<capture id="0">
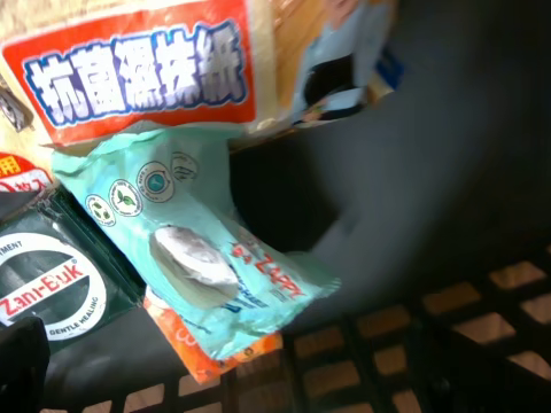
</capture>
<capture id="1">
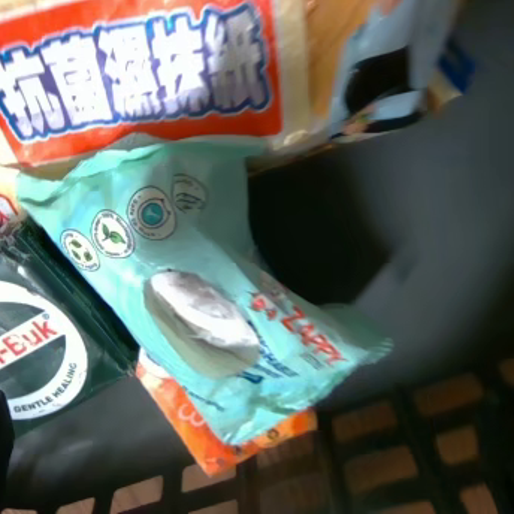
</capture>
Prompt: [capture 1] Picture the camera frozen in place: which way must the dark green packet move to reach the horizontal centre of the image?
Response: Right.

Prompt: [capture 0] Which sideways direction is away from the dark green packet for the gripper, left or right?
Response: Right.

